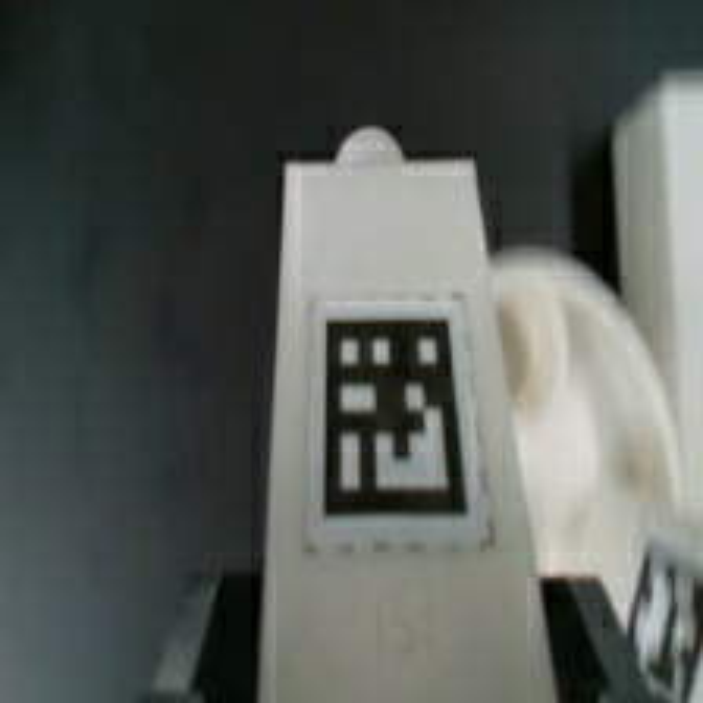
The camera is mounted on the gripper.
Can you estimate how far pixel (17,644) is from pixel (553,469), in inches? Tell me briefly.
approx 8 inches
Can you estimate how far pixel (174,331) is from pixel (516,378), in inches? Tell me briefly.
approx 5 inches
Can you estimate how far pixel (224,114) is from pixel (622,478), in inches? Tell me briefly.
approx 6 inches
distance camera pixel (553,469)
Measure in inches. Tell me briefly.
Estimated at 7 inches.
